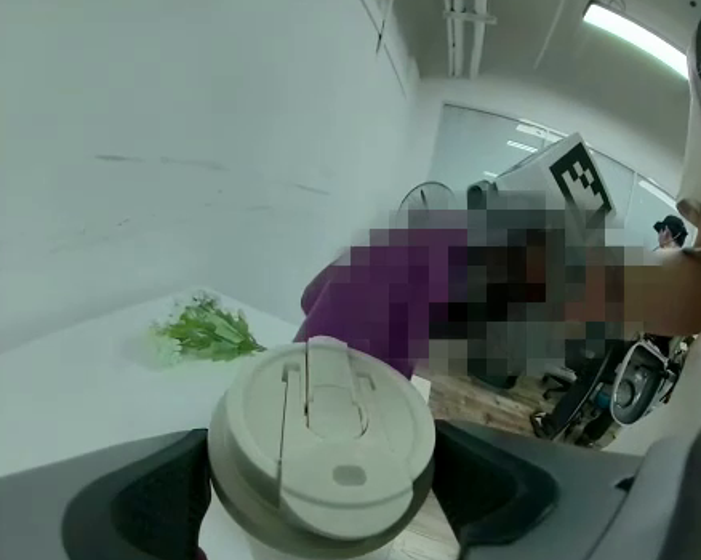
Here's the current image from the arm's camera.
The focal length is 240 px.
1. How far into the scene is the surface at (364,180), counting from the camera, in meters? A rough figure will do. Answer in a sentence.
From where the picture was taken, the surface at (364,180) is about 1.46 meters away.
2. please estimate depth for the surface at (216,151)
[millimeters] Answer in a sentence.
The distance between the lens and the surface at (216,151) is 546 millimeters.
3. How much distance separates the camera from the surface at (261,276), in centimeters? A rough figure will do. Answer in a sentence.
The surface at (261,276) sits 86 centimeters from the camera.
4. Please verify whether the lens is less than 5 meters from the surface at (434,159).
yes
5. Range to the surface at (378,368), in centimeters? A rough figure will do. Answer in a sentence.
From where the picture was taken, the surface at (378,368) is about 9 centimeters away.
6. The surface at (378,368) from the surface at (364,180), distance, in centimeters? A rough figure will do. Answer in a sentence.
The segment joining the surface at (378,368) and the surface at (364,180) has a length of 151 centimeters.
